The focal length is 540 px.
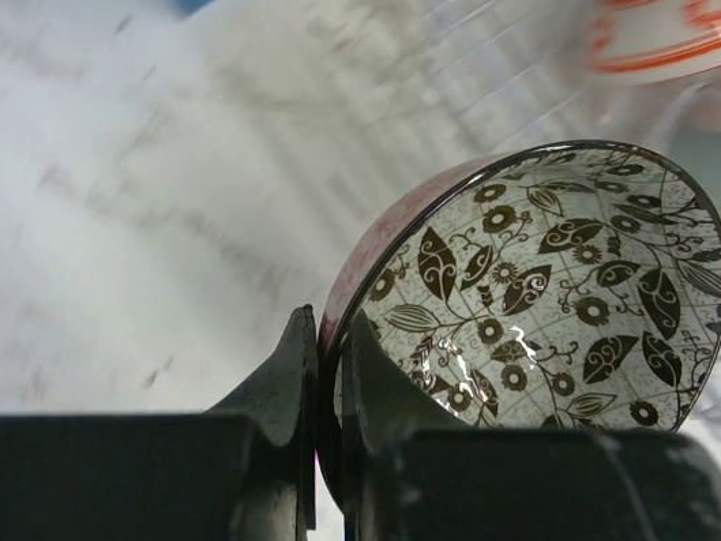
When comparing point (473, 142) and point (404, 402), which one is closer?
point (404, 402)

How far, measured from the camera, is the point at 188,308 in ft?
1.106

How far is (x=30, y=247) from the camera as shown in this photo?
1.079 ft

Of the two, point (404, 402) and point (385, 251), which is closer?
point (404, 402)

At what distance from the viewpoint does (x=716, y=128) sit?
284mm

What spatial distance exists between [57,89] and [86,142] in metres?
0.041

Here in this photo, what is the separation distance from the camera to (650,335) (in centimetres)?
17.0

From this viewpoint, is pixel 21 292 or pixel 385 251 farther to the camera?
pixel 21 292

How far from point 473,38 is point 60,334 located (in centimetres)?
33.6

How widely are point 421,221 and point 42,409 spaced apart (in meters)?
0.314

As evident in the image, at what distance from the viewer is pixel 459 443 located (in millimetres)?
34

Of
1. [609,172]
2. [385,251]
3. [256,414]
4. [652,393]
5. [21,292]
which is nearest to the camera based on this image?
[256,414]

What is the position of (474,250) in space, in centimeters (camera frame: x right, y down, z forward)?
(3.6, -0.7, 17.0)

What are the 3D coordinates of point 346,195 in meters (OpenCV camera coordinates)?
(-0.009, -0.049, 0.351)

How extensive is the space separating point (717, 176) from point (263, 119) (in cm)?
26.5

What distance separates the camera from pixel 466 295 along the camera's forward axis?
0.179 metres

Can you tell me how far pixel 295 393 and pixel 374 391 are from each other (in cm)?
1.3

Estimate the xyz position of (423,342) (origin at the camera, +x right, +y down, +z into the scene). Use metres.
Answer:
(0.020, 0.024, 0.177)

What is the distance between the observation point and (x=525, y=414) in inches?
7.38

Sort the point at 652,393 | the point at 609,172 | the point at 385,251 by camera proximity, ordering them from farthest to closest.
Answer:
the point at 652,393 → the point at 609,172 → the point at 385,251

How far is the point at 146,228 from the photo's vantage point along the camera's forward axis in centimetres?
33.7

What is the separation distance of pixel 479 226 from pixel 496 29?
0.857 feet

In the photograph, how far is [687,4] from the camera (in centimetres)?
25.7
